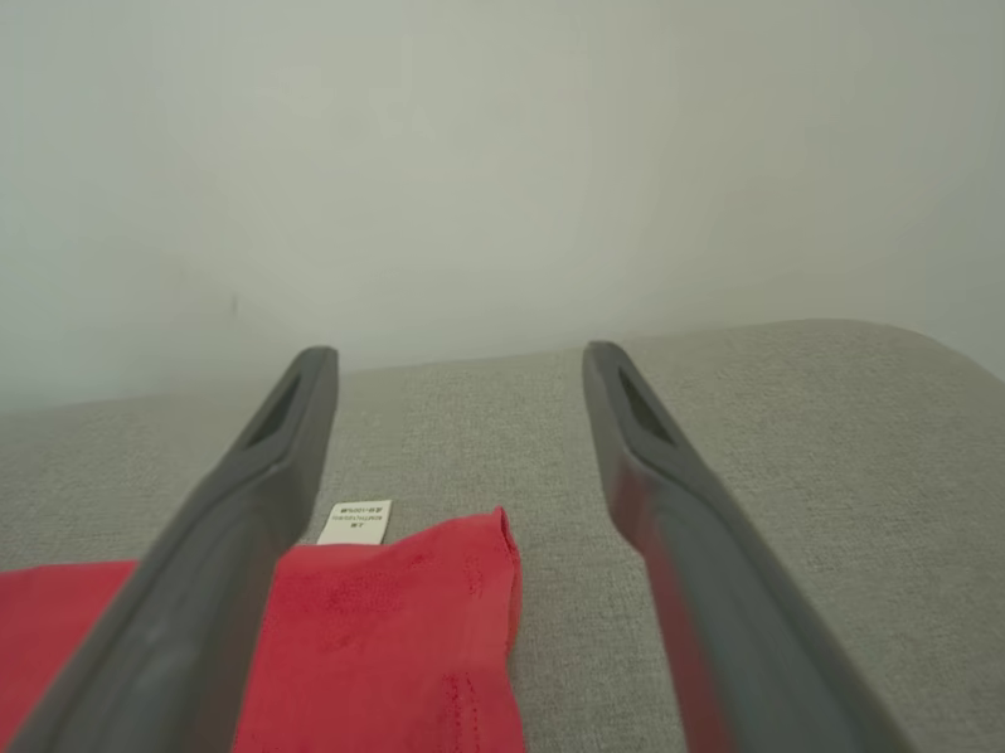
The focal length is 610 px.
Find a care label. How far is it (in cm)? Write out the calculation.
Position in the image: (358, 521)
Opposite edges: (326, 522), (388, 522)
Span in the image = 388 - 326 = 62 px
Physical span: about 2.7 cm
Distance = focal length * physical span / span in the image = 610 * 2.7 / 62 = 26.6 cm
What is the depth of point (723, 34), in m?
0.427
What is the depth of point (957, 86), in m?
0.447
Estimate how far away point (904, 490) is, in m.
0.257
